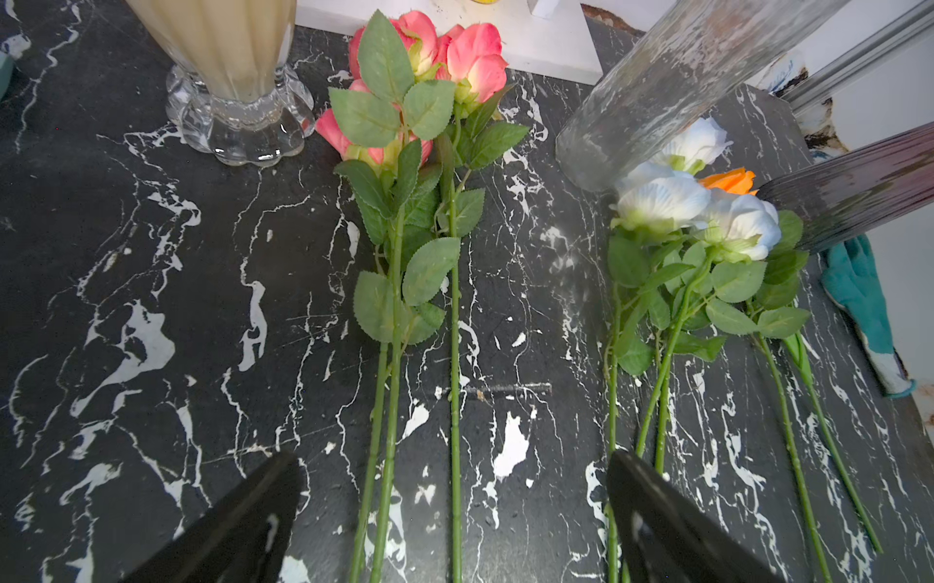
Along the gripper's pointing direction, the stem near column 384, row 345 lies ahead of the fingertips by 11 centimeters.
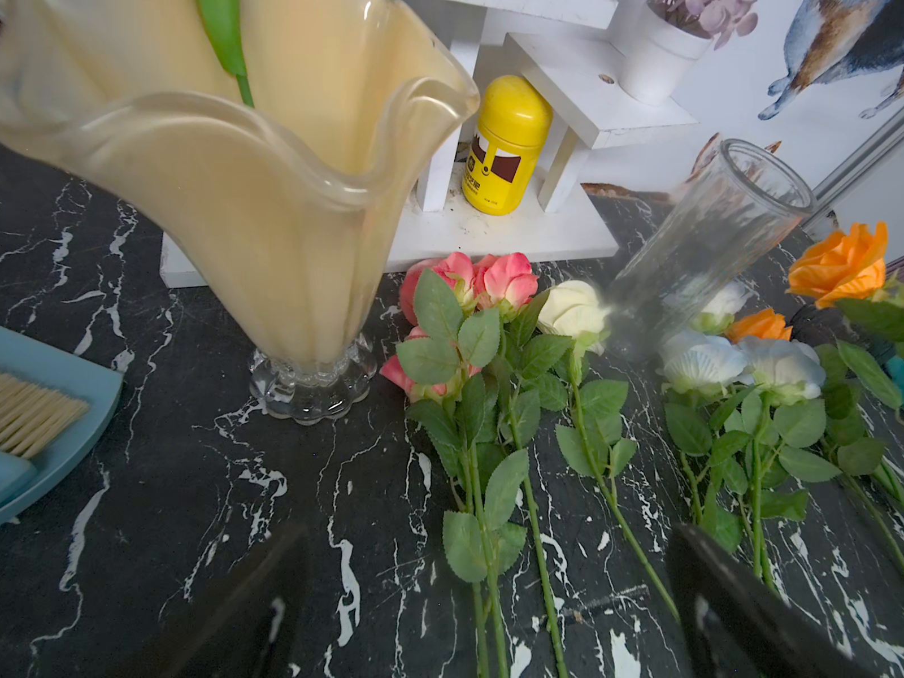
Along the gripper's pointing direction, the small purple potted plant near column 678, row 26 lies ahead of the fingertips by 32 centimeters.
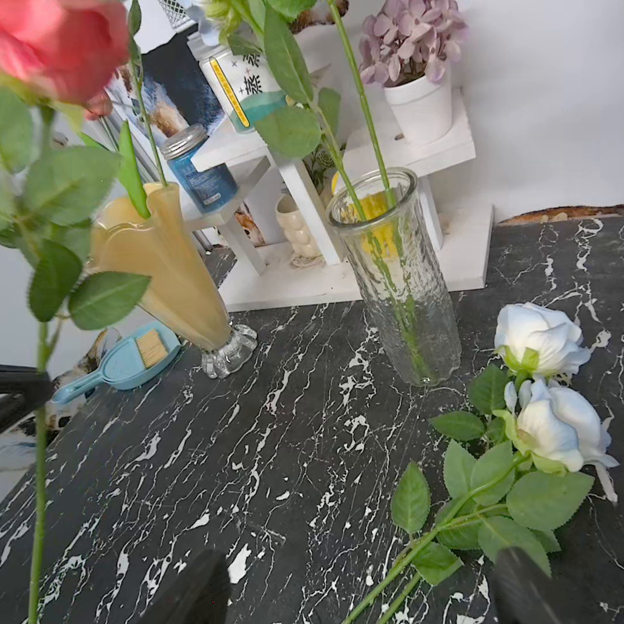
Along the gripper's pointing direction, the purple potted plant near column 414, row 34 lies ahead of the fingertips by 35 centimeters.
